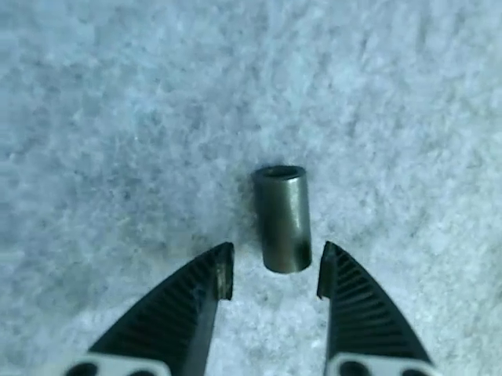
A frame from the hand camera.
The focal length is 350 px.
the short dark metal cylindrical sleeve measured width: 1.8 centimetres
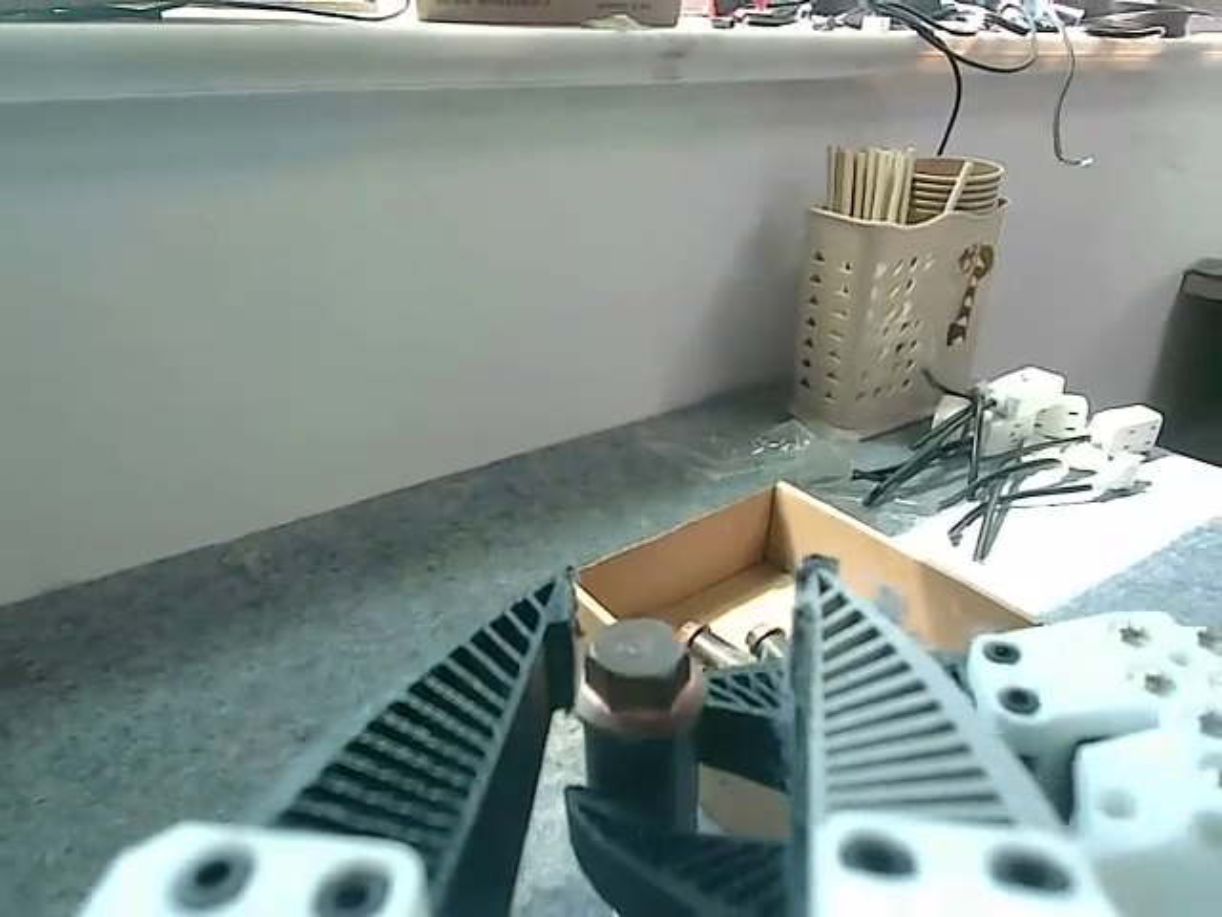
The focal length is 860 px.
the bolt @ (638, 667) measured width: 1.6 centimetres
